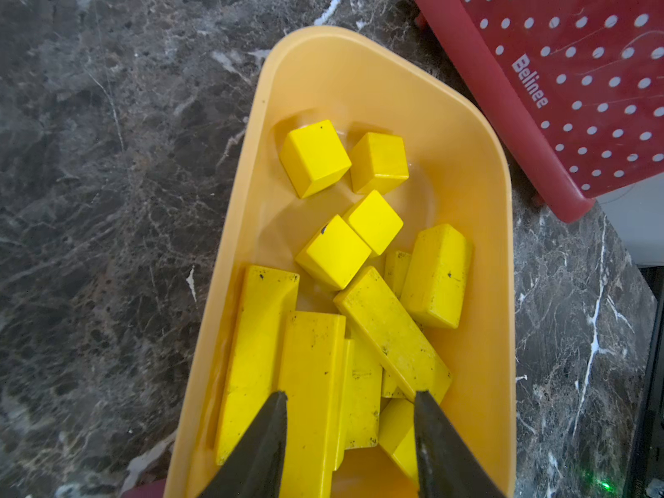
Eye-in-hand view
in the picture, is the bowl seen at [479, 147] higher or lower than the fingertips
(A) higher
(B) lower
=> A
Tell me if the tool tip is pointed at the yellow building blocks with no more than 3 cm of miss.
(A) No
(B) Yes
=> B
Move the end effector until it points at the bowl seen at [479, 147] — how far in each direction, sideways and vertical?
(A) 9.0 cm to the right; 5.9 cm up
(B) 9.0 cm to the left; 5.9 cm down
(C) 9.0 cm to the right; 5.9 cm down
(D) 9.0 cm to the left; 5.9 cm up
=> A
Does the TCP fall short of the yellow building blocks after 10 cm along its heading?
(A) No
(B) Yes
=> A
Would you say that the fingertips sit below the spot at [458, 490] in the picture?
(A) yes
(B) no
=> B
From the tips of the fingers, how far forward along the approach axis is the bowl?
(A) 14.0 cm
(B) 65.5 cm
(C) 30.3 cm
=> A
